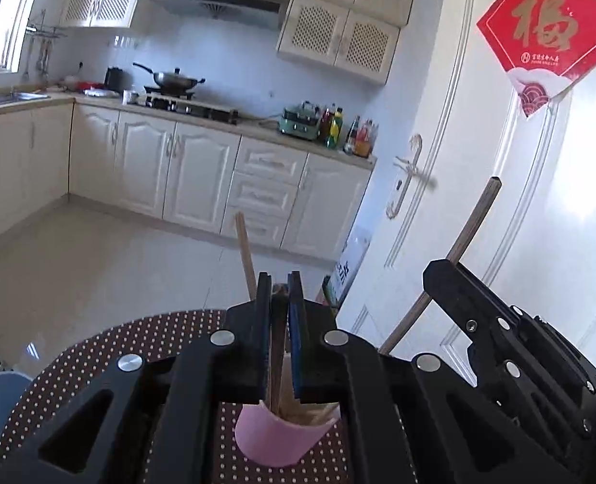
Depth estimate for the spot at column 342, row 319, please. Round it. Answer: Approx. 0.96 m
Depth comparison between the spot at column 38, row 252 and the spot at column 130, row 224: which is farther? Answer: The spot at column 130, row 224
What's the range from the camera to the spot at column 58, row 120? Round it. Answer: Approx. 1.25 m
